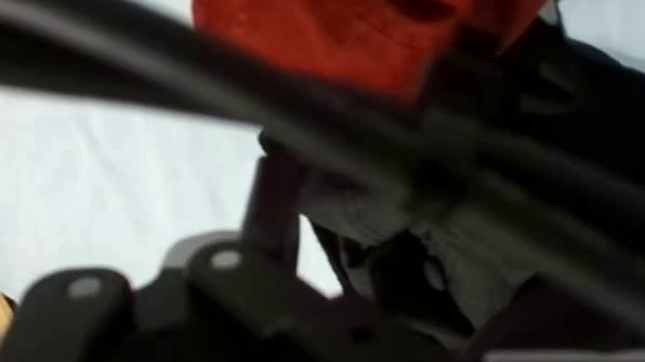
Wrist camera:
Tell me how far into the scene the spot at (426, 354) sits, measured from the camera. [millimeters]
The spot at (426, 354) sits 90 mm from the camera.

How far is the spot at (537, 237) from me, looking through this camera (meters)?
The spot at (537, 237) appears at a camera distance of 0.100 m.

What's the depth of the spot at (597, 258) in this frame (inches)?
The spot at (597, 258) has a depth from the camera of 3.9 in.

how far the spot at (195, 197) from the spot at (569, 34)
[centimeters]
The Euclidean distance from the spot at (195, 197) to the spot at (569, 34) measures 34.0 cm.

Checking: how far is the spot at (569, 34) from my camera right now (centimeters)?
The distance between the lens and the spot at (569, 34) is 27.2 cm.

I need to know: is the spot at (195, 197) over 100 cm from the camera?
no

